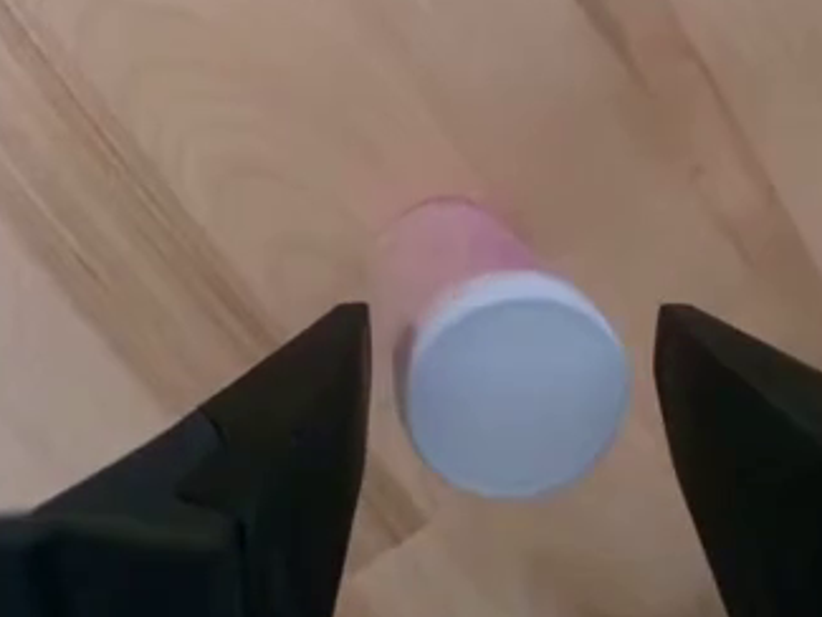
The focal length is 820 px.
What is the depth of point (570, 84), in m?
0.151
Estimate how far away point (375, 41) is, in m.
0.144
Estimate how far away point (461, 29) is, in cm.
14.6
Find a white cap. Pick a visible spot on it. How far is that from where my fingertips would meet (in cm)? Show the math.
Where the fingertips would meet: pixel (529, 336), depth ≈ 10.9 cm
White cap: pixel (517, 380), depth ≈ 9.3 cm
Ahead = object depth − fingertip depth = 9.3 − 10.9 = -1.6 cm
Right of the fingertips ≈ -0.3 cm
Down from the fingertips ≈ 0.2 cm
Straight-line distance = √(ahead² + right² + down²) = √((-1.6)² + (-0.3)² + 0.2²) = 1.6 cm
